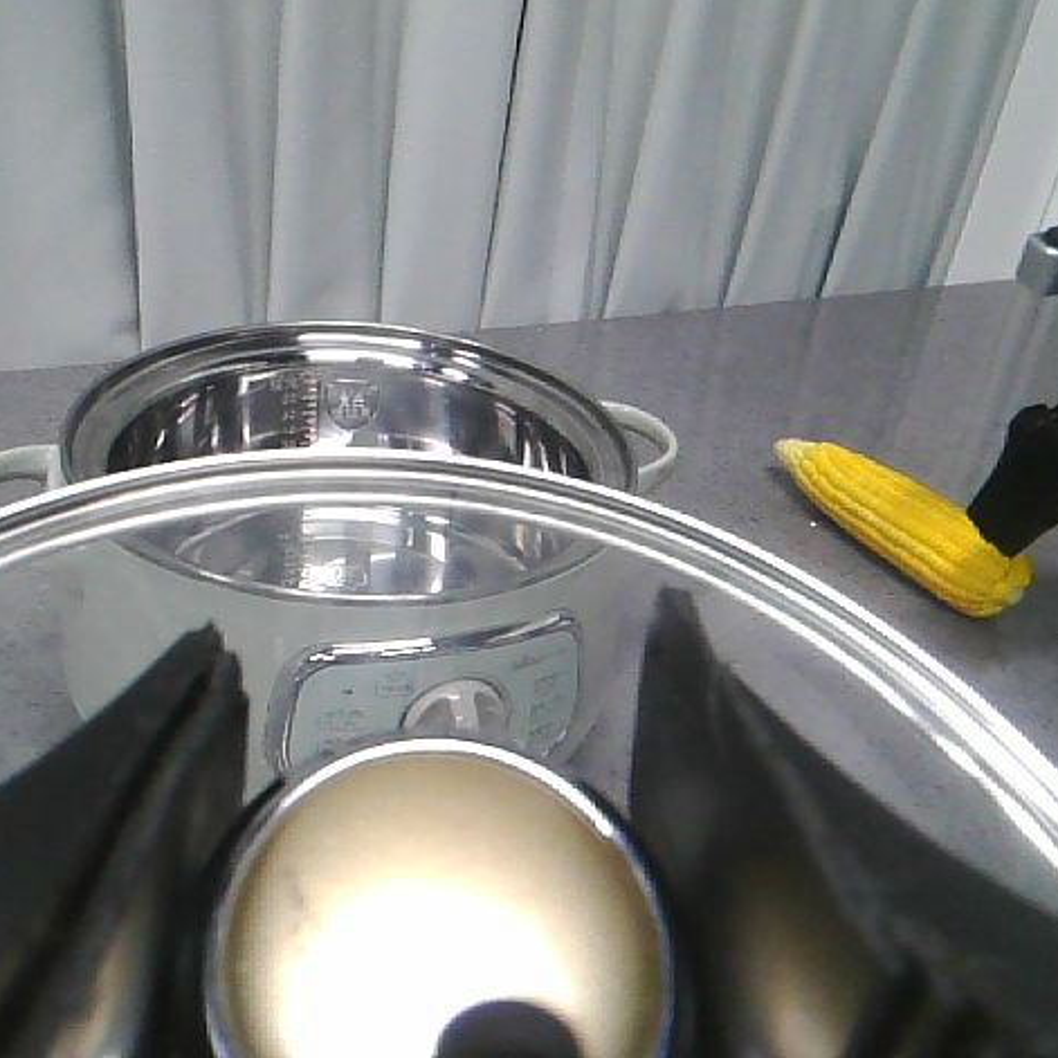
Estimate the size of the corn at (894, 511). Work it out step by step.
Actual size ≈ 17.4 cm
Endpoints: (793, 439), (1017, 600)
Size in the image = √((1017 − 793)² + (600 − 439)²) = 276 px
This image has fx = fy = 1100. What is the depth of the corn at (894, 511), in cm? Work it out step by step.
Depth = focal length × actual size ÷ size in the image = 1100 × 17.4 ÷ 276 = 69.3 cm
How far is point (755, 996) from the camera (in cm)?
8.7
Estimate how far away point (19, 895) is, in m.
0.071
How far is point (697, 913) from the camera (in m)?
0.101
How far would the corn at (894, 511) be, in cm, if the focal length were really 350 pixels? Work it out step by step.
Depth = focal length × actual size ÷ size in the image = 350 × 17.4 ÷ 276 = 22.1 cm
